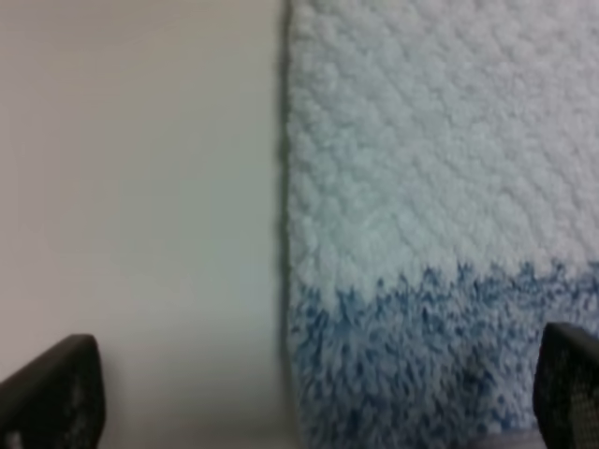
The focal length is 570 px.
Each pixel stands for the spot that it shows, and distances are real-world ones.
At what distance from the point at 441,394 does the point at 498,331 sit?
2.1cm

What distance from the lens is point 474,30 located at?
124 mm

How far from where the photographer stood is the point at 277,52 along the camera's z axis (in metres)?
0.134

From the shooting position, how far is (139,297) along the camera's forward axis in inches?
5.65

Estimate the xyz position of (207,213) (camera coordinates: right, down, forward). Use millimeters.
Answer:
(-23, -3, 140)

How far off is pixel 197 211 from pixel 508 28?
82 mm

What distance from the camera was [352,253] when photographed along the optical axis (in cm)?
13.2

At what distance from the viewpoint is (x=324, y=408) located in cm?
13.9

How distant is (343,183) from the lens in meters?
0.128

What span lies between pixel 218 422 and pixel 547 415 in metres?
0.084

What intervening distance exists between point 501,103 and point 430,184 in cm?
2.4

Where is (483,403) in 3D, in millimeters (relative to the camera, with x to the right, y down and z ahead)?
(46, 46, 148)

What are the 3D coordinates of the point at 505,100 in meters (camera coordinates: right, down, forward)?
(0.046, -0.029, 0.130)

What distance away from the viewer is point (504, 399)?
14.9cm

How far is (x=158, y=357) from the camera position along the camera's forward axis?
148 millimetres

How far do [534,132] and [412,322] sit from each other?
5.3 centimetres

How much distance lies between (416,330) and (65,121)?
0.096m

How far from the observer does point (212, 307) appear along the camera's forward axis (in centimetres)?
14.6
